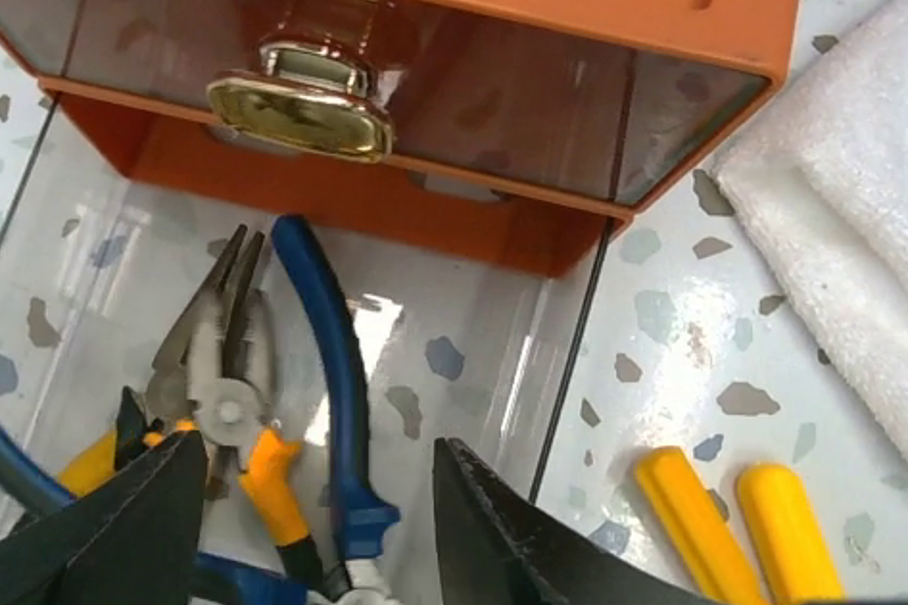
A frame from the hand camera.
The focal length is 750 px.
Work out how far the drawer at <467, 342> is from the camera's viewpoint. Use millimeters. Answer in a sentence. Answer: It's 262 millimeters away.
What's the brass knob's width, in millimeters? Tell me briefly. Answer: Something like 35 millimeters.
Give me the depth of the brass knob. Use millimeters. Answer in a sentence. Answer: It's about 149 millimeters away.
